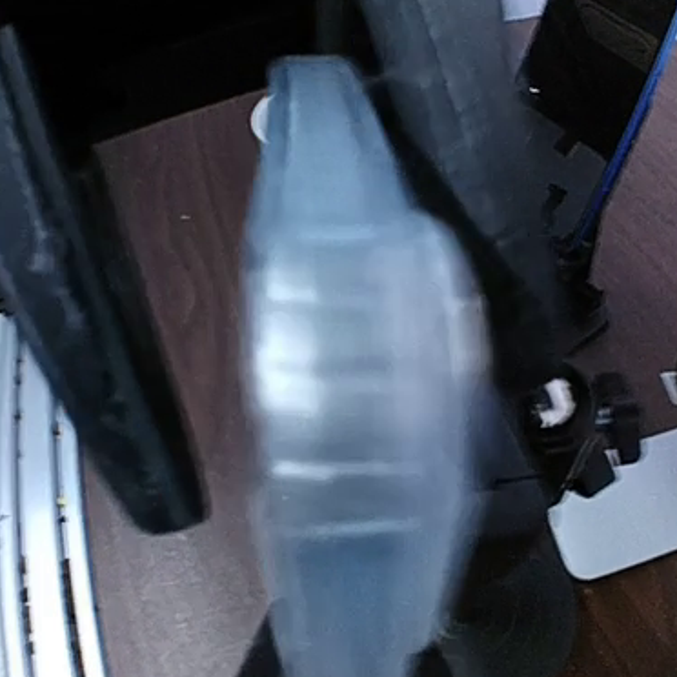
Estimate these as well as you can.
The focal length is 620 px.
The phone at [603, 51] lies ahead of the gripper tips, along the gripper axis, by 20.9 centimeters.
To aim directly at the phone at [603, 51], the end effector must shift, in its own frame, up.
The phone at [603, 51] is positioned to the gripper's right.
